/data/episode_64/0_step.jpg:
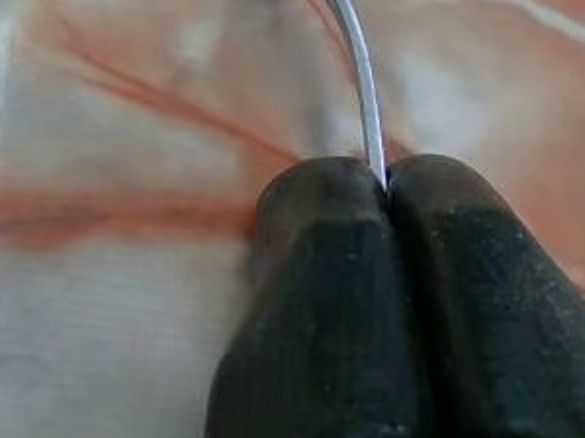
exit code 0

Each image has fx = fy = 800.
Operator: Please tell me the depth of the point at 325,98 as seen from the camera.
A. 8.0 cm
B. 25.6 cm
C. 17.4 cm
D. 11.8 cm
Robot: D
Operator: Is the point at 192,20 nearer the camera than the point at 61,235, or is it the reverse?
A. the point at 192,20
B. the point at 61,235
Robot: B
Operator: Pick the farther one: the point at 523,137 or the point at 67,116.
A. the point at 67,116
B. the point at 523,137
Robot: B
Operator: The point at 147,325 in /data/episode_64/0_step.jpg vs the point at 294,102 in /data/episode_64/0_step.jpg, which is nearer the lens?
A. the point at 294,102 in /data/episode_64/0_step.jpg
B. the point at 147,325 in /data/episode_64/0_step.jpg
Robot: B
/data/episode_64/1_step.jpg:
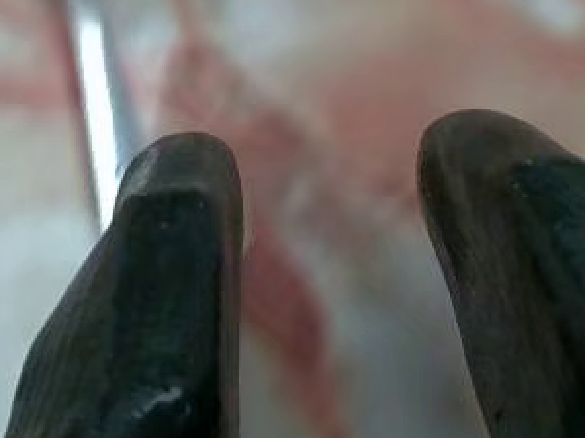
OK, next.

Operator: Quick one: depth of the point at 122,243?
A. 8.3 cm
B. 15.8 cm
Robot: A
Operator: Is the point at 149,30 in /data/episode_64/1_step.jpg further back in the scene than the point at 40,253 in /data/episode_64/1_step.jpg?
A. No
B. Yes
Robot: B
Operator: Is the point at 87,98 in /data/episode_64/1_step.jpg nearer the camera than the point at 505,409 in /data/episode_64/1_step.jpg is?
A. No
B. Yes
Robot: A
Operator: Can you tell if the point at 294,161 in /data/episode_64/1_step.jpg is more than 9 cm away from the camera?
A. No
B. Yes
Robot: B
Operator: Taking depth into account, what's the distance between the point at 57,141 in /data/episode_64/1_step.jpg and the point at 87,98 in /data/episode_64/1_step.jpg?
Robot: 0.9 cm
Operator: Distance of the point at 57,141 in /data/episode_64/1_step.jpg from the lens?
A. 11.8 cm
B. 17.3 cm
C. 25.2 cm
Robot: A
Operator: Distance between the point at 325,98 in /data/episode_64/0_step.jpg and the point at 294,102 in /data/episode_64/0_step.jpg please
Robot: 0.6 cm
